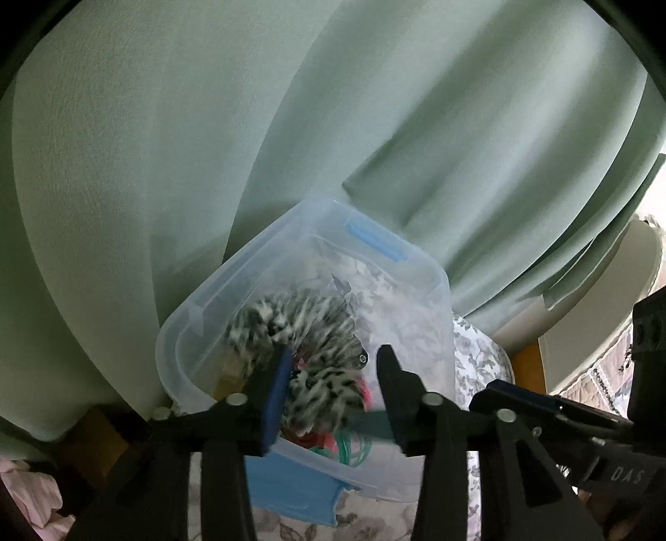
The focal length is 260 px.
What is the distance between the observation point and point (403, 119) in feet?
1.278

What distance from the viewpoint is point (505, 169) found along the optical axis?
1.442 feet

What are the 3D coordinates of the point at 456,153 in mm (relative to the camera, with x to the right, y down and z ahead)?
(258, -272, 429)

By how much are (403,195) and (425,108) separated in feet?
0.643

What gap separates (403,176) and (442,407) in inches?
19.48

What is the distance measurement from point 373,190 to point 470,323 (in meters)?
0.636

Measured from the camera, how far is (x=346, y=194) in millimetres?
502

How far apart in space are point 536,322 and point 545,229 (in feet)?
1.291

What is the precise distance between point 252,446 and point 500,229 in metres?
0.754

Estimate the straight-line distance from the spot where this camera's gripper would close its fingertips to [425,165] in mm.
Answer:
470

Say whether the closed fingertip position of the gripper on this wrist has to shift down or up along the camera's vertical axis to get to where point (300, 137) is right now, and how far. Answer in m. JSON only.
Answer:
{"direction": "up", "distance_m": 0.294}

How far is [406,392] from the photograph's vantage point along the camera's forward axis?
86 millimetres

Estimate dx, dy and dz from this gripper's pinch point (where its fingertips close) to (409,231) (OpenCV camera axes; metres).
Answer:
(0.186, -0.164, 0.448)

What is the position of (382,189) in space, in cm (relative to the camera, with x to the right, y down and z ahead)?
(10.7, -20.1, 49.8)

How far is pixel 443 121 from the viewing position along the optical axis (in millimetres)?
386

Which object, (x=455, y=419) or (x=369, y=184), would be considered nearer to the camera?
(x=455, y=419)

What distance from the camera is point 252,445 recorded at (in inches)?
2.56

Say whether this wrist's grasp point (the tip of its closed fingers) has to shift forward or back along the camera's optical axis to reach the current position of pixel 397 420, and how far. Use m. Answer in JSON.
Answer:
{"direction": "back", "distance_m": 0.054}

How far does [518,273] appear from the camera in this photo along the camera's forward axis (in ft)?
2.215

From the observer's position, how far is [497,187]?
48.3 centimetres

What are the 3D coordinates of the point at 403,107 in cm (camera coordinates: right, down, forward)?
(13.0, -32.3, 36.8)

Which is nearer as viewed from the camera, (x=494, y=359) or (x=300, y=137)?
(x=300, y=137)

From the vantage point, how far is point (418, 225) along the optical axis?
1.858ft

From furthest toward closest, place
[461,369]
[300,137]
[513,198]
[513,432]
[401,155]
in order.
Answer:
[461,369] > [513,198] > [401,155] > [300,137] > [513,432]

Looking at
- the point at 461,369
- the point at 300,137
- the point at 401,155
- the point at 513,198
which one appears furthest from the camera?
the point at 461,369

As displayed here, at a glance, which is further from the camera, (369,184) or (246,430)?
(369,184)

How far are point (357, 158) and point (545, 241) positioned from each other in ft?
2.025
